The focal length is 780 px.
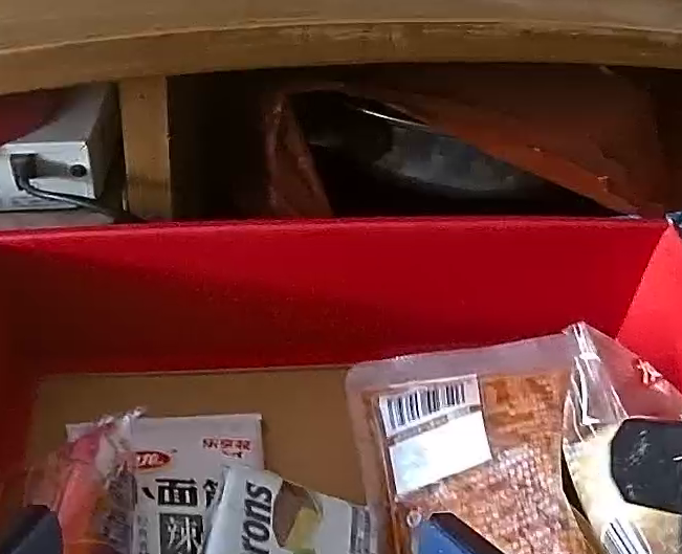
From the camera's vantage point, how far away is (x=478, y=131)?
397 mm

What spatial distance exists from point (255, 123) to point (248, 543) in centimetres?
22.3

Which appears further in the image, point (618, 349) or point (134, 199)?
point (134, 199)

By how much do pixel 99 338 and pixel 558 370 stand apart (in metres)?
0.176

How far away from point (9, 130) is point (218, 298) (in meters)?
0.134

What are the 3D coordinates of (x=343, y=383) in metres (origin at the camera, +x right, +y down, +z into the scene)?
(0.001, 0.043, 0.313)

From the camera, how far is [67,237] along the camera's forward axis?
272mm

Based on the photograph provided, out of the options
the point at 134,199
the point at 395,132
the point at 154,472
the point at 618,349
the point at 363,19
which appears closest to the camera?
the point at 618,349

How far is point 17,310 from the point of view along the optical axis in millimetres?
285

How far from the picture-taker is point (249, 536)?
22.2cm

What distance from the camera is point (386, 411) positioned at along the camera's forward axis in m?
0.272

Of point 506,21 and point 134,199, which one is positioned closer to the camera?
point 506,21

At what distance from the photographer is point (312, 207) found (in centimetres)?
38.6

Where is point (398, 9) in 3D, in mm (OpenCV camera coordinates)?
(24, -103, 290)

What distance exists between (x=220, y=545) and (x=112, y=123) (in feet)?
0.717

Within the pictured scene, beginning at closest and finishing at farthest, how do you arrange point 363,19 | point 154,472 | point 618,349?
point 618,349 → point 154,472 → point 363,19

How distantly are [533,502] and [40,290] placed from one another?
0.193 metres

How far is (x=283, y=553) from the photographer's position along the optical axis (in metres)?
0.222

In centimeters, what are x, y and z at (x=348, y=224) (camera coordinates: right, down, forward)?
(0.3, -1.9, 28.5)

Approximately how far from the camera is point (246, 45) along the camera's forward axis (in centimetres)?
27.5

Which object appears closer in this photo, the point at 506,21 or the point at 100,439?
the point at 100,439

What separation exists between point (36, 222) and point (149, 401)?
0.101 metres

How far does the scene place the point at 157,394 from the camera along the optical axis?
30.2 cm
